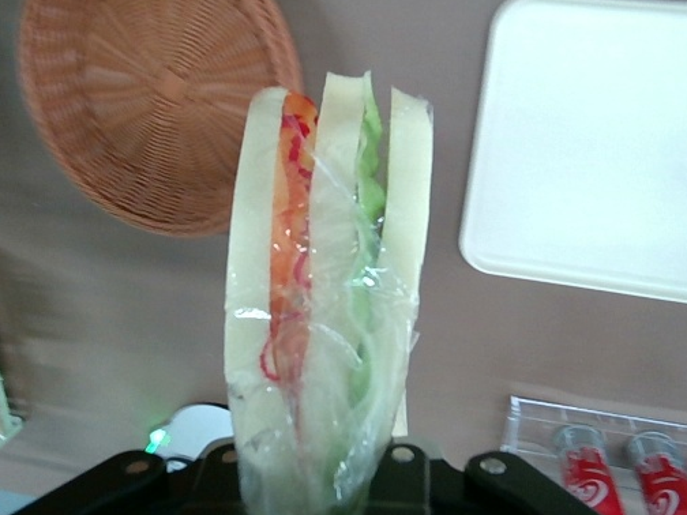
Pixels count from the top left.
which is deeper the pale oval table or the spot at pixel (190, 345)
There isn't a pale oval table in this view.
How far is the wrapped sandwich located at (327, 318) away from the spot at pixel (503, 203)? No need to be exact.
43 cm
